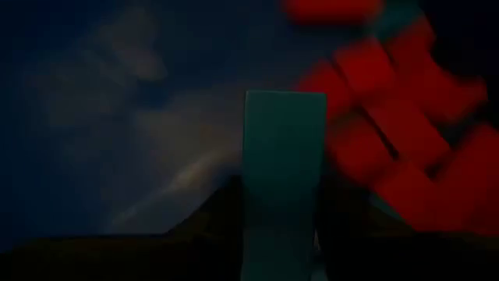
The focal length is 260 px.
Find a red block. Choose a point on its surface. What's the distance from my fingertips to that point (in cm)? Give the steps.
Where the fingertips would meet: at (275, 185), depth ≈ 10.9 cm
Red block: at (419, 144), depth ≈ 16.1 cm
Forward = object depth - fingertip depth = 16.1 - 10.9 = 5.2 cm
Right of the fingertips ≈ 9.7 cm
Down from the fingertips ≈ -1.7 cm
Straight-line distance = sqrt(forward^2 + right^2 + down^2) = sqrt(5.2^2 + 9.7^2 + (-1.7)^2) = 11.1 cm
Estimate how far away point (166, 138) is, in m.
0.20
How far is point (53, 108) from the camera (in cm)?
21.3
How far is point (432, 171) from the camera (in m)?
0.16
